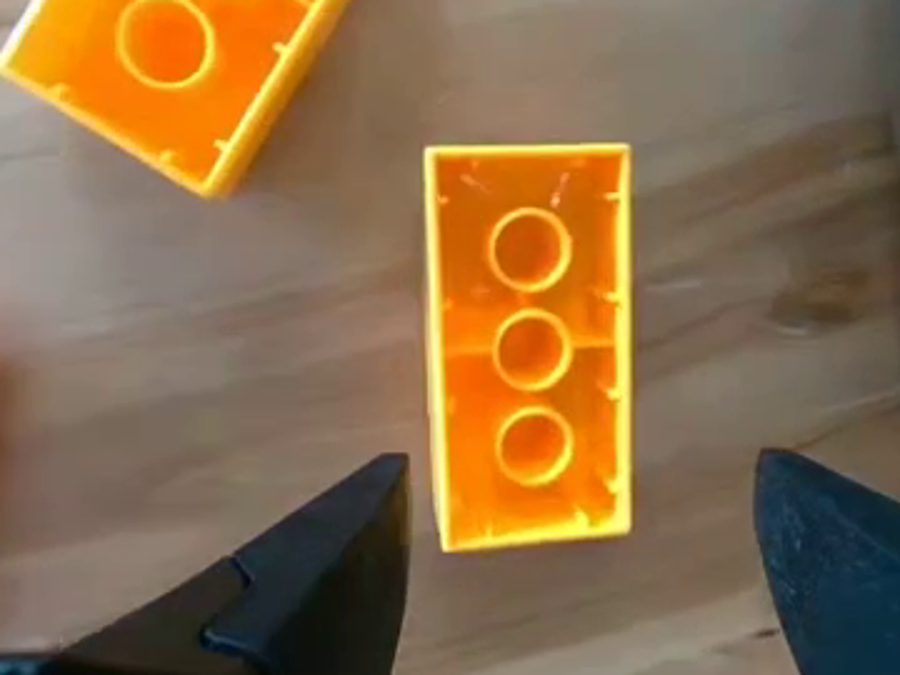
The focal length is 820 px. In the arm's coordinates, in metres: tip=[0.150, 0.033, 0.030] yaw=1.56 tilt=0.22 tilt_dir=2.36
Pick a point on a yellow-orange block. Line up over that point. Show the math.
Yellow-orange block: at (168, 33)
Where the gripper would land: (553, 431)
Offset right in the image ≈ -0.056 m
Offset up in the image ≈ 0.060 m
Image right, in the arm's axes = (cos(yaw), sin(yaw)) = (cos(1.56), sin(1.56)) = (0.011, 1.000)
Image up, in the arm's axes = (-sin(yaw), cos(yaw)) = (-1.000, 0.011)
Move = offset right · image right + offset up · image up = -0.056 · (0.011, 1.000) + 0.060 · (-1.000, 0.011) = (-0.061, -0.055) m
Goal = tip + move = (0.150, 0.033) + (-0.061, -0.055) = (0.089, -0.022) m
Length of the move = √((-0.061)² + (-0.055)²) = 0.082 m
Lined up to begin with (within 0.02 m)? 0.082 ≥ 0.02, so no
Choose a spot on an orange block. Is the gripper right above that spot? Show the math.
Orange block: at (531, 308)
Where the gripper would land: (553, 431)
Offset right in the image ≈ -0.003 m
Offset up in the image ≈ 0.020 m
Image right, in the arm's axes = (cos(yaw), sin(yaw)) = (cos(1.56), sin(1.56)) = (0.011, 1.000)
Image up, in the arm's axes = (-sin(yaw), cos(yaw)) = (-1.000, 0.011)
Move = offset right · image right + offset up · image up = -0.003 · (0.011, 1.000) + 0.020 · (-1.000, 0.011) = (-0.020, -0.003) m
Goal = tip + move = (0.150, 0.033) + (-0.020, -0.003) = (0.130, 0.030) m
Length of the move = √((-0.020)² + (-0.003)²) = 0.02022 m
Lined up (within 0.02 m)? 0.02022 ≥ 0.02, so no
